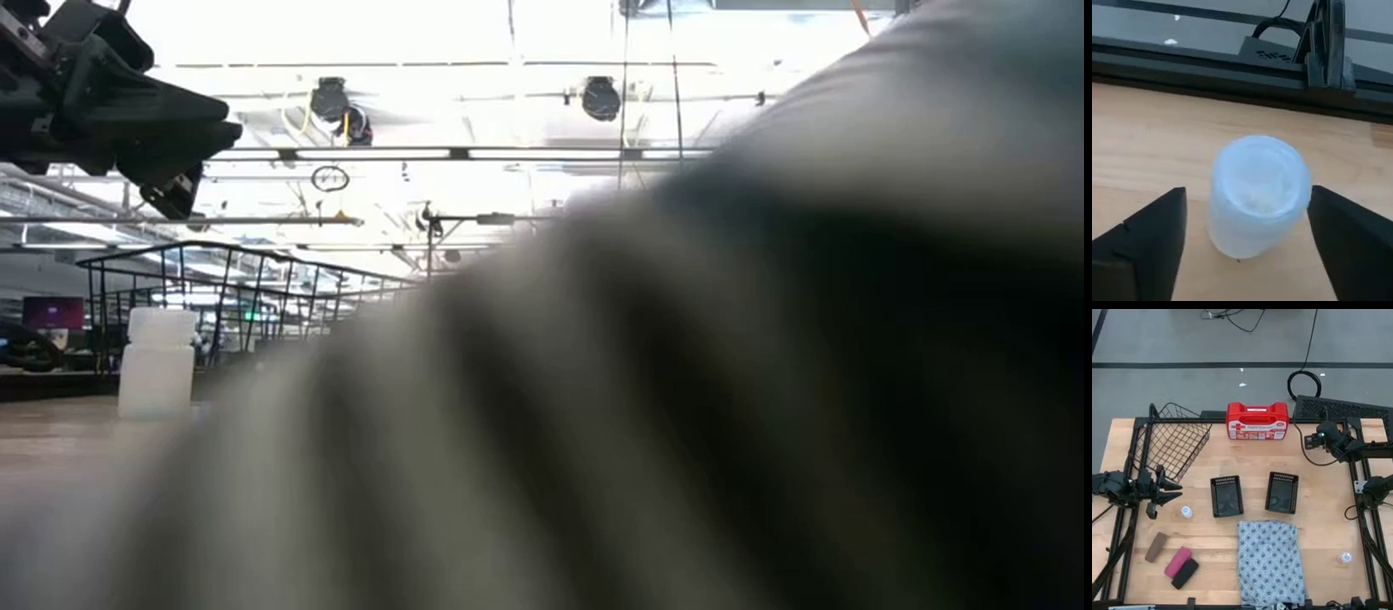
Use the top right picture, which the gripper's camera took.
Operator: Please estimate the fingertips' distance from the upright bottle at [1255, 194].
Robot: 1.9 centimeters
